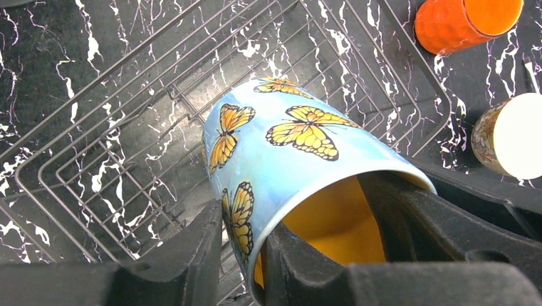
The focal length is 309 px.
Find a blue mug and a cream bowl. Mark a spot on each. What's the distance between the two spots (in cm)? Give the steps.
Blue mug: pixel (290, 157), depth ≈ 11.2 cm
Cream bowl: pixel (515, 136), depth ≈ 40.9 cm
Difference in the image plane ≈ 35.0 cm
Depth difference = 40.9 − 11.2 = 29.7 cm
Total distance = √(difference in the image plane² + depth difference²) = √(35.0² + 29.7²) = 45.9 cm
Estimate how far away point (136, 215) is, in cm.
38.7
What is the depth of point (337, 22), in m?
0.418
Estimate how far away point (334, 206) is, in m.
0.170
